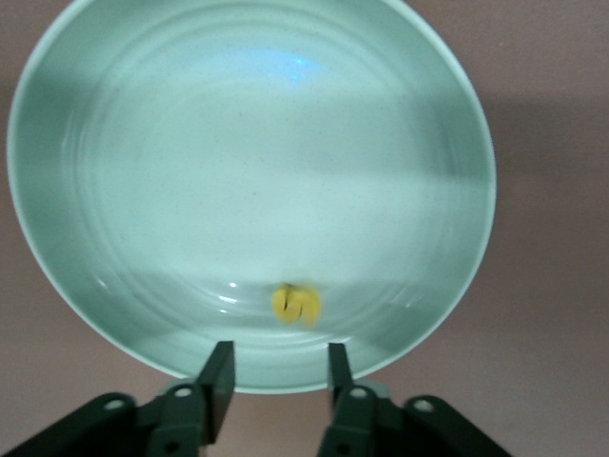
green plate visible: yes
